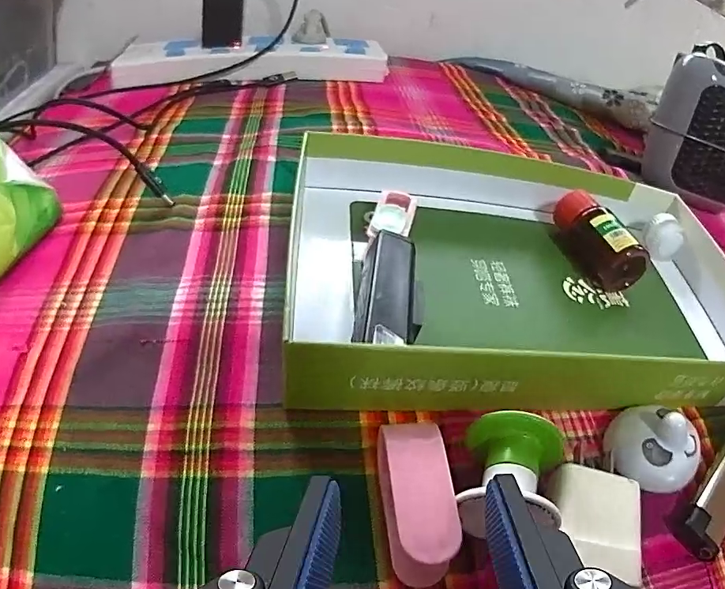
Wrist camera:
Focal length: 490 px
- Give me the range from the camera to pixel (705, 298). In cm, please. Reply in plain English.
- 24.2cm, roughly.
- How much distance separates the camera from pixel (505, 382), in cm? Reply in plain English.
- It's about 16.1cm away.
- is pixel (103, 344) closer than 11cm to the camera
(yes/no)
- No.
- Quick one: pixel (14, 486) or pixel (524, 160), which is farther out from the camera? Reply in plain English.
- Pixel (524, 160) is more distant.
